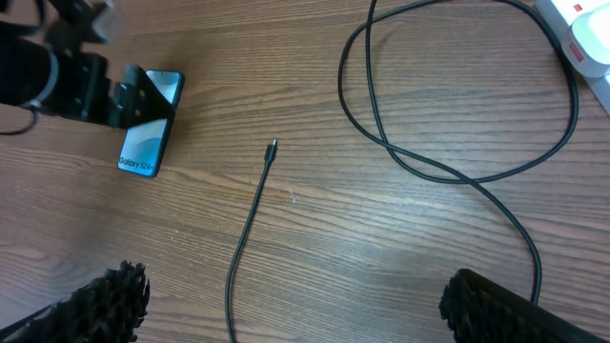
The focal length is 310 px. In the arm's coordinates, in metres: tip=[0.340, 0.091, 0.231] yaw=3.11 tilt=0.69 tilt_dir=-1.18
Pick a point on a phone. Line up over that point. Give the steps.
Phone: pixel (147, 136)
Going straight down, the gripper lands at: (378, 245)
Error right in the picture ≈ -0.320 m
Error up in the picture ≈ 0.146 m
Picture right, in the arm's axes = (cos(yaw), sin(yaw)) = (cos(3.11), sin(3.11)) = (-1.000, 0.032)
Picture up, in the arm's axes = (-sin(yaw), cos(yaw)) = (-0.032, -1.000)
Move = error right * picture right + error up * picture up = -0.320 * (-1.000, 0.032) + 0.146 * (-0.032, -1.000) = (0.315, -0.156) m
Goal = tip + move = (0.340, 0.091) + (0.315, -0.156) = (0.655, -0.065) m
Length of the move = sqrt(0.315^2 + (-0.156)^2) = 0.352 m
Lined up before moving (within 0.02 m)? 0.352 >= 0.02, so no
